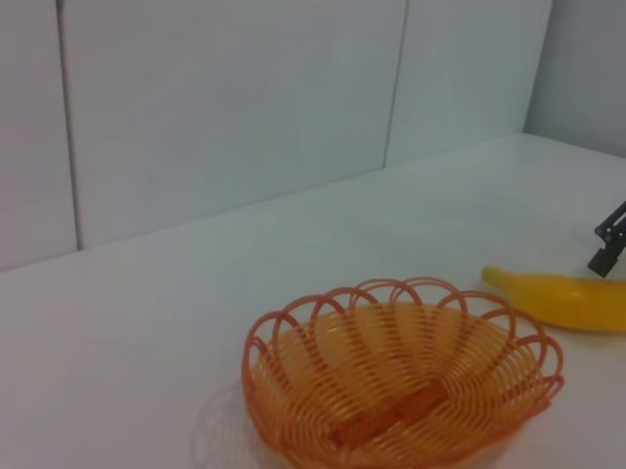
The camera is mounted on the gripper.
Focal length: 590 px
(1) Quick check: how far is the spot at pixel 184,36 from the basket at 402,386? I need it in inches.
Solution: 11.9
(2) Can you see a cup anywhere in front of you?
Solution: No, there's no cup.
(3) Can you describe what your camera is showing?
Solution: An empty orange woven basket with a looped rim sits on a white surface near a yellow banana, with white panels behind and part of a dark object at the right edge.
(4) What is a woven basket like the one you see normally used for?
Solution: It's normally used for holding or serving things such as fruit or bread.
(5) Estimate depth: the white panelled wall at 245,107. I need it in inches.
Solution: 20.5
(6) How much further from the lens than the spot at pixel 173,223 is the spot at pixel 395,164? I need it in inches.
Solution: 8.2
